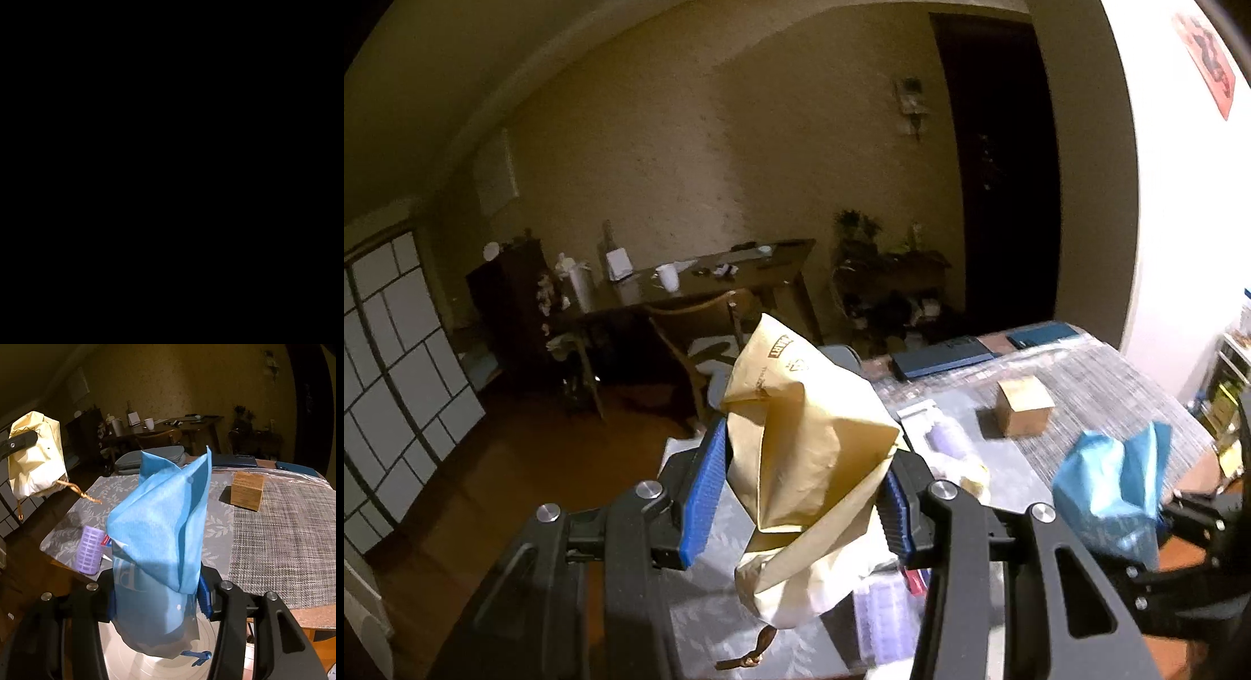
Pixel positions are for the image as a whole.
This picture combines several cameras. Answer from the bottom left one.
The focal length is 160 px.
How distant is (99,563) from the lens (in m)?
0.223

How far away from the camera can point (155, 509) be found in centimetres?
7.9

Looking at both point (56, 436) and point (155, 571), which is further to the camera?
point (56, 436)

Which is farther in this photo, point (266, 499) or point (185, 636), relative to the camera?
point (266, 499)

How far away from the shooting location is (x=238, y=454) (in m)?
1.530

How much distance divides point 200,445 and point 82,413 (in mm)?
2340

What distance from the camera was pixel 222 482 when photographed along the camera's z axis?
350 millimetres

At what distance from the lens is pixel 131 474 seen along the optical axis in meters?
0.475

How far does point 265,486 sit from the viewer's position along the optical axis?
12.12 inches

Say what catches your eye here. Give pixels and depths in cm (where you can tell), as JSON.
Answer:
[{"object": "small brown cardboard box", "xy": [246, 491], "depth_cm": 24.9}, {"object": "blue paper bag", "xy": [164, 530], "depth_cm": 7.8}, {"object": "purple hair roller", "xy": [89, 553], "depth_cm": 20.9}, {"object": "woven placemat", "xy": [301, 539]}, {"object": "leaf-patterned mat", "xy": [217, 525], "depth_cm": 25.7}, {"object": "blue cord handle", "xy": [200, 654]}]

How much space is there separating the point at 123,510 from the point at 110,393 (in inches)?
112.69

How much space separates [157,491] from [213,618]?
7.2 cm

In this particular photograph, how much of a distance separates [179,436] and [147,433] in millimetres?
338

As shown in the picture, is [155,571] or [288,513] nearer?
[155,571]

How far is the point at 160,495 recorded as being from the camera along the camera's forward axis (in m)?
0.080

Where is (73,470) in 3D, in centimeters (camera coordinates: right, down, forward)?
(-205.3, -94.0, 293.9)

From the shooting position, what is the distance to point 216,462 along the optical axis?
0.402 m

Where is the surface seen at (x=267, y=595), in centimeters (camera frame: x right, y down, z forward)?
(5.4, 4.4, 6.5)
